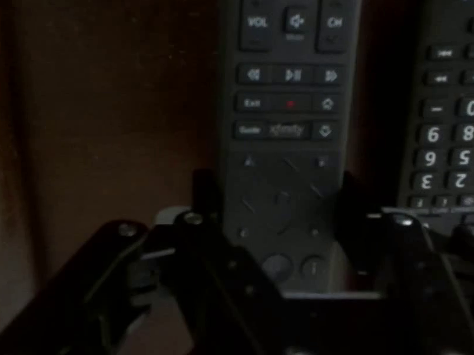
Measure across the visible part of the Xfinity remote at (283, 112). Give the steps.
Actual span ≈ 4.4 cm
Edge pixels: (218, 110), (348, 115)
Span in pixels = √((348 − 218)² + (115 − 110)²) = 130 px
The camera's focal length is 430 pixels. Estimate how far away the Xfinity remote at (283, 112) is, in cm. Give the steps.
Depth = focal length × actual span / span in pixels = 430 × 4.4 / 130 = 14.6 cm
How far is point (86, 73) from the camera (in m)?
0.191
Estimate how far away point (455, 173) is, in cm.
18.2
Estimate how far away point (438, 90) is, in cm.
17.4
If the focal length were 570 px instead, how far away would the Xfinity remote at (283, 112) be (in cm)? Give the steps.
Depth = focal length × actual span / span in pixels = 570 × 4.4 / 130 = 19.3 cm
